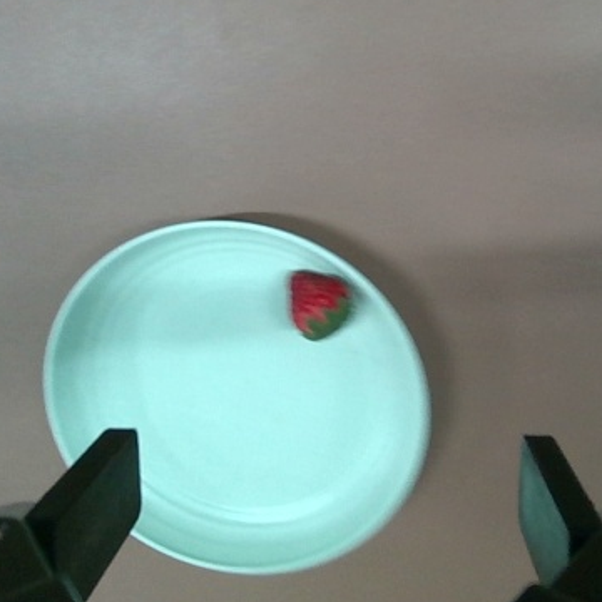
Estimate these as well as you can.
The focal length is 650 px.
the pale mint-green plate @ (283, 440) left-right relation to gripper: Left
lateral correction for the red strawberry @ (320, 295): Left
Cam-frame gripper up/down to face the red strawberry @ (320, 295): Up
forward end effector travel left to the pale mint-green plate @ (283, 440): 19cm
the red strawberry @ (320, 295) depth along approach from fingertips: 15cm
